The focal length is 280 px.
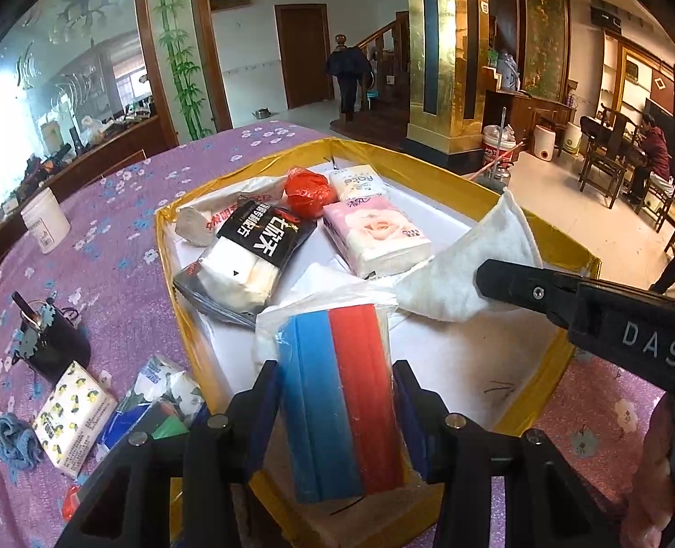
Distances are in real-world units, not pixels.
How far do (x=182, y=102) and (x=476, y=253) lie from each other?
139.0 centimetres

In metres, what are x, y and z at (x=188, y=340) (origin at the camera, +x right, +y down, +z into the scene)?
(-0.076, 0.033, 0.126)

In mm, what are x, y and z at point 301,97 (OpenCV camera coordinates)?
(-612, -3097, 4188)

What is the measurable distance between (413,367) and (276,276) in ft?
0.322

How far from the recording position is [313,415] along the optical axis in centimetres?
9.7

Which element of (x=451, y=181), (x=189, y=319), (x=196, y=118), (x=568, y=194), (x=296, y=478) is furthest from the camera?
(x=568, y=194)

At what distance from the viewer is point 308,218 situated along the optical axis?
242mm

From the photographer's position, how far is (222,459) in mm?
57

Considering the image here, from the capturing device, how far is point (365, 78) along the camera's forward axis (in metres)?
2.661

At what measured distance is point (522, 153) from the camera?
2536mm

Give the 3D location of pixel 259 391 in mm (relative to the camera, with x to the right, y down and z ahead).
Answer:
(-27, 41, 89)

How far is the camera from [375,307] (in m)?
0.125

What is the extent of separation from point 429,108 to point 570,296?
2181mm

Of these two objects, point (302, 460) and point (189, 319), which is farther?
point (189, 319)

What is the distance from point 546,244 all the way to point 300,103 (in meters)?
5.104

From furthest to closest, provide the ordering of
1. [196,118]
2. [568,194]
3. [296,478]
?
[568,194] → [196,118] → [296,478]

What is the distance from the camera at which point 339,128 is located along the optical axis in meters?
2.863

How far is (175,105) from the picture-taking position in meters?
0.958

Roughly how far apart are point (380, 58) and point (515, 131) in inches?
73.66

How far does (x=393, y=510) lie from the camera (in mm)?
91

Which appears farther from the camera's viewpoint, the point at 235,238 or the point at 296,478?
the point at 235,238

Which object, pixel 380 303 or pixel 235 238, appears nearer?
pixel 380 303

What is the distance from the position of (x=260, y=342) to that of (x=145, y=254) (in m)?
0.219
